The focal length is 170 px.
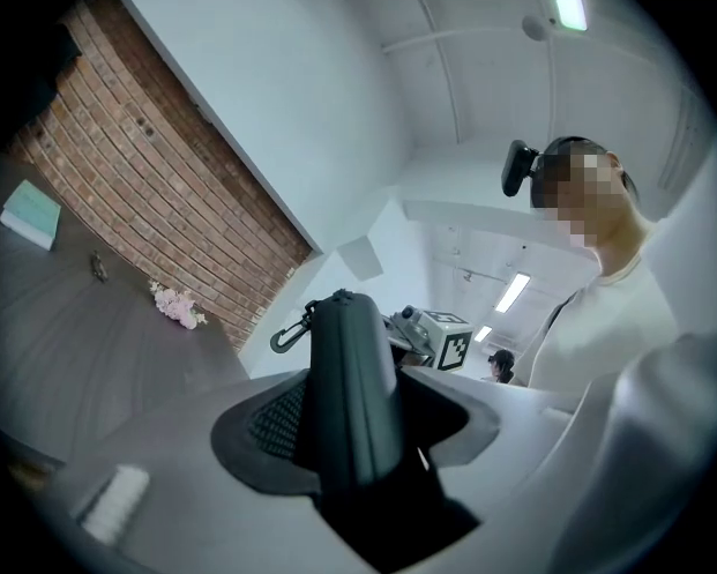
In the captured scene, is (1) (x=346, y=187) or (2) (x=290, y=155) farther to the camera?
(1) (x=346, y=187)

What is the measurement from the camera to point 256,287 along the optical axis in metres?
0.92

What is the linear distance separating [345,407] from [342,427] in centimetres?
1.1

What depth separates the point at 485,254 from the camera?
242.0cm

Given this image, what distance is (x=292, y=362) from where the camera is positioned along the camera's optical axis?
3.363 ft

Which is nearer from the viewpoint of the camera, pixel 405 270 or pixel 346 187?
pixel 346 187

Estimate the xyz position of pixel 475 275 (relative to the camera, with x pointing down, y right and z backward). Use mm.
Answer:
(-211, 2196, -2923)

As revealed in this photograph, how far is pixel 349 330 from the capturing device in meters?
0.11

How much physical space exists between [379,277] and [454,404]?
1613 mm

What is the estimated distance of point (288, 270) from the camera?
105.3 cm

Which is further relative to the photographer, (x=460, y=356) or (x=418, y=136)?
(x=418, y=136)

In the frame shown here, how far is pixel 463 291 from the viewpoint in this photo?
3.54 meters

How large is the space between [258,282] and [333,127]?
1.02 m

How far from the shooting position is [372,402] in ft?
0.28

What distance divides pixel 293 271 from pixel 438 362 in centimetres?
105.7

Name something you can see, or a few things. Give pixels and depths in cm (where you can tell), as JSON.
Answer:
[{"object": "case", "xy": [349, 338], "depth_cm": 10.6}, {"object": "dark carabiner clip", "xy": [286, 335]}]

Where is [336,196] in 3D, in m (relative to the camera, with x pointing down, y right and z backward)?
(-0.566, -0.137, -1.013)

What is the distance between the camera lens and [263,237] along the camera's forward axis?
34.03 inches
